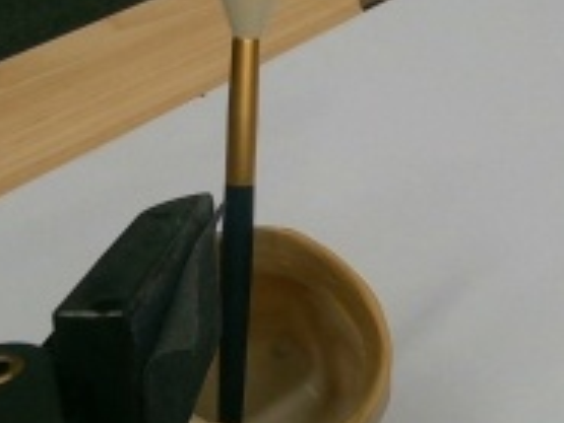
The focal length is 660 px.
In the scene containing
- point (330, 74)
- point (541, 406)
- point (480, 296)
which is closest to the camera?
point (541, 406)

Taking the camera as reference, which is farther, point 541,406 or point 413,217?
point 413,217

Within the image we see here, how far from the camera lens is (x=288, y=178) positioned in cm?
28.4

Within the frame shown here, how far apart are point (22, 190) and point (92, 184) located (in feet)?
0.092

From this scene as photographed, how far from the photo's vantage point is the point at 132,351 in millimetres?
71

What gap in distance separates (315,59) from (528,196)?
123 mm

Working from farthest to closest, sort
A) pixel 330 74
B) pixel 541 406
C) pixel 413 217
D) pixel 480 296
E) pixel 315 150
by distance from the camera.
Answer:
pixel 330 74 → pixel 315 150 → pixel 413 217 → pixel 480 296 → pixel 541 406

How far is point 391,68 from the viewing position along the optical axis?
32.3 cm

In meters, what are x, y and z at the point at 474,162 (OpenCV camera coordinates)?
(0.086, -0.022, 0.289)

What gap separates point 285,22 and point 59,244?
18.3cm

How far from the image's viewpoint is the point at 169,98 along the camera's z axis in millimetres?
339

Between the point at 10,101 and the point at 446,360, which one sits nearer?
the point at 446,360

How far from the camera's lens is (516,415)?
0.223 m

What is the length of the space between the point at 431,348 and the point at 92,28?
0.831ft

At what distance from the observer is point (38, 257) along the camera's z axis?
26.2 cm

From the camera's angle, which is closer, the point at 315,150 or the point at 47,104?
the point at 315,150

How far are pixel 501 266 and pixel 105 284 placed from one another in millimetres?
212

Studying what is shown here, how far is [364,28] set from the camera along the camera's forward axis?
0.339 m

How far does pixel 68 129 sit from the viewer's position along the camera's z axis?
1.071ft

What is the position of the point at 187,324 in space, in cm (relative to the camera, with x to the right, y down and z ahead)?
(-1.2, 1.5, 8.9)

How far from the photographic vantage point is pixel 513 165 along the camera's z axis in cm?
28.8

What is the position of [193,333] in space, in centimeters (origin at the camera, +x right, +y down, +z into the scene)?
(-1.2, 1.6, 9.1)

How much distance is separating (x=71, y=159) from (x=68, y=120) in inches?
0.99
